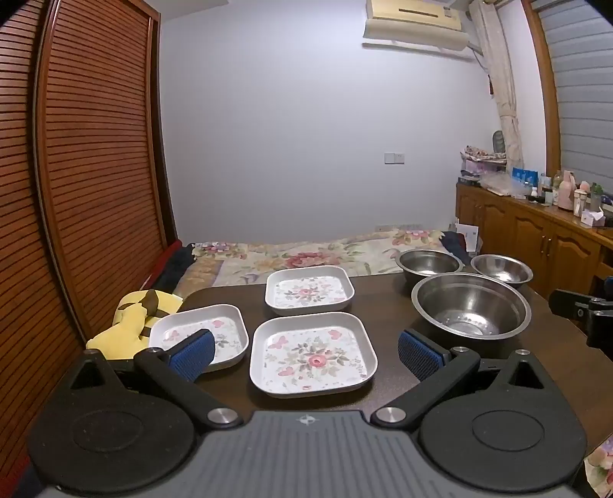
The surface at <443, 168> is at a depth of 2.2 m.
Of the tabletop at <387, 302> and the surface at <393, 89>, the more remote from the camera is the surface at <393, 89>.
Judging by eye, the surface at <382, 284> is 0.5 m from the camera.
